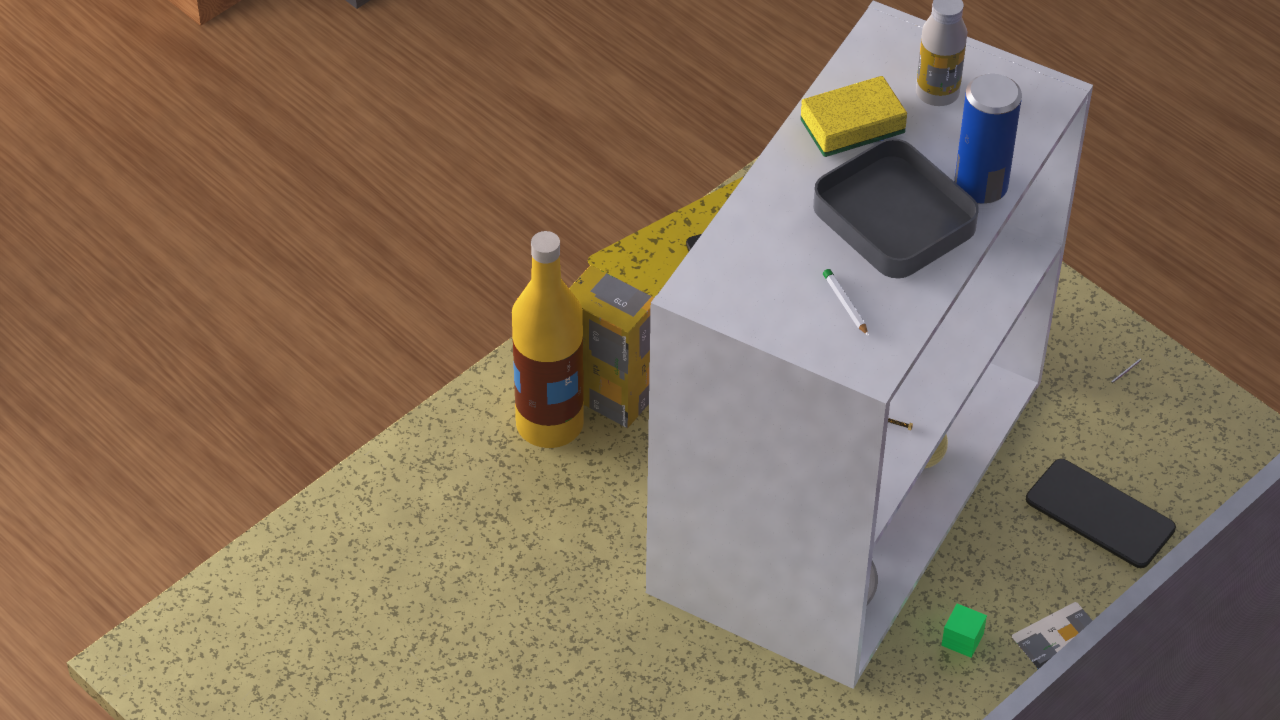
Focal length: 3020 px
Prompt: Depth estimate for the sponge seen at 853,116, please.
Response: About 298 cm

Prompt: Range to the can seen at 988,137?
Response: About 287 cm

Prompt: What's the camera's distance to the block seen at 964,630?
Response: About 316 cm

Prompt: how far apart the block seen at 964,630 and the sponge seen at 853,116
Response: About 57 cm

